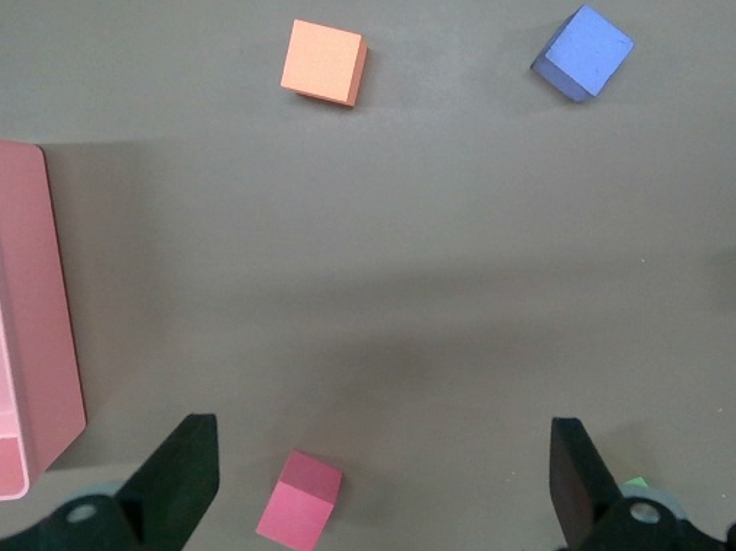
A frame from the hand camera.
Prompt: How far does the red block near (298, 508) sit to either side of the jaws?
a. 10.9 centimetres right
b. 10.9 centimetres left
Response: b

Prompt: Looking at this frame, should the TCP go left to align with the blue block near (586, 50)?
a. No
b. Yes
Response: a

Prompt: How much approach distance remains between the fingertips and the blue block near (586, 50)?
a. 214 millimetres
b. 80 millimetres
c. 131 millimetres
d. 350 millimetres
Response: d

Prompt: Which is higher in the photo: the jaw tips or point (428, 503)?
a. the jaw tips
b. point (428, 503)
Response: a

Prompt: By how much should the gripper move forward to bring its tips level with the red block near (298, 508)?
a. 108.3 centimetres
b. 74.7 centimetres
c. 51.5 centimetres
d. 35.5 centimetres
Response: d

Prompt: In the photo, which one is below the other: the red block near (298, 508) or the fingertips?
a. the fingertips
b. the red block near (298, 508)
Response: b

